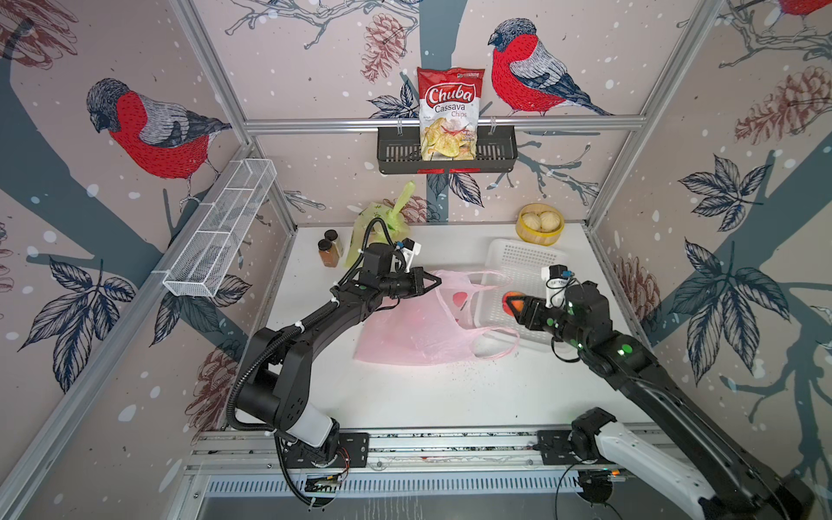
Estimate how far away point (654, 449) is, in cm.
55.7
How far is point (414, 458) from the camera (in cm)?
73.8
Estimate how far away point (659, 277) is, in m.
0.939
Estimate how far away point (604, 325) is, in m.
0.557
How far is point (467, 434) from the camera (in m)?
0.778
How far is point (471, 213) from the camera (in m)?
1.254
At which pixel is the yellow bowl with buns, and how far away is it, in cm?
(537, 224), 115.4 cm
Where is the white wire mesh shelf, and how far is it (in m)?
(252, 178), 0.942 m
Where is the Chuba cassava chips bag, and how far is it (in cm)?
(448, 128), 86.8 cm
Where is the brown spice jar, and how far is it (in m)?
(329, 255), 1.058 m
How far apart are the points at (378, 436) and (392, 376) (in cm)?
14.5
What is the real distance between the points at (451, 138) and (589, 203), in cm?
68.1
